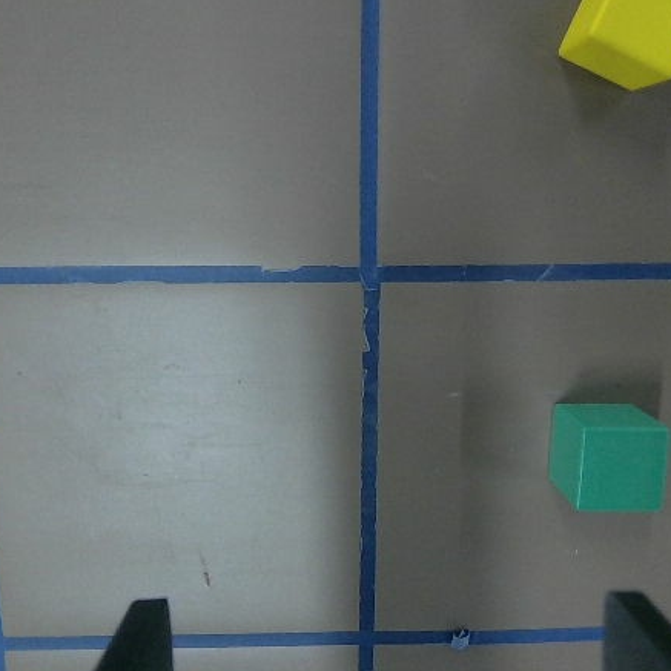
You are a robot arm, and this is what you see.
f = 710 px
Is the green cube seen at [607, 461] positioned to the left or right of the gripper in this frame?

Pretty sure it's right.

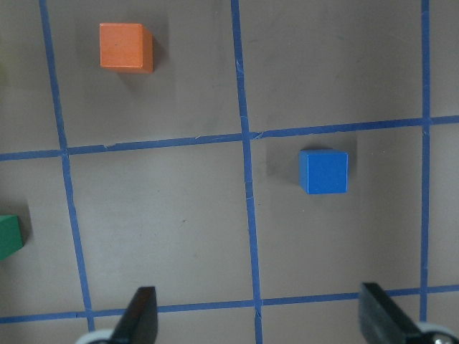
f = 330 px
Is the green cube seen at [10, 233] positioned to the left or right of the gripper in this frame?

Pretty sure it's left.

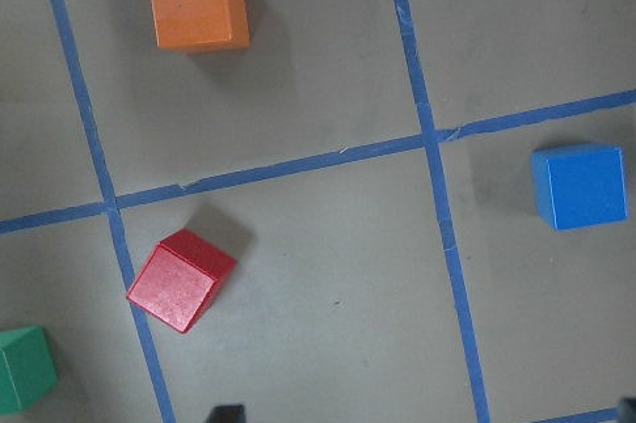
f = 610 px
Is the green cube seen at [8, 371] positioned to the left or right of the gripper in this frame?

Pretty sure it's left.

